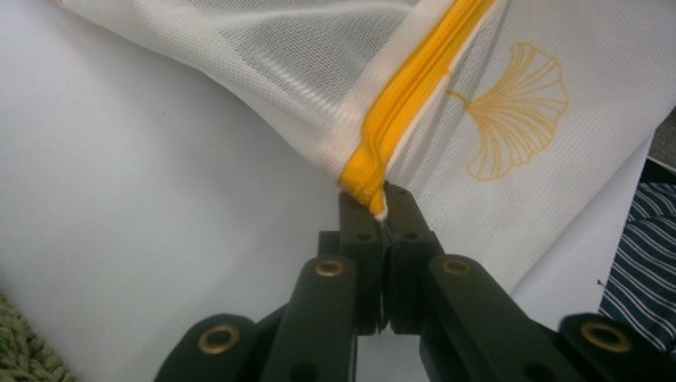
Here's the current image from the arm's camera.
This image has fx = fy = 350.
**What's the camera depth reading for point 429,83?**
4.4 inches

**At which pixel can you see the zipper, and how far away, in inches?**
413,94, 4.2 inches

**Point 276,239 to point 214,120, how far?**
2.6 inches

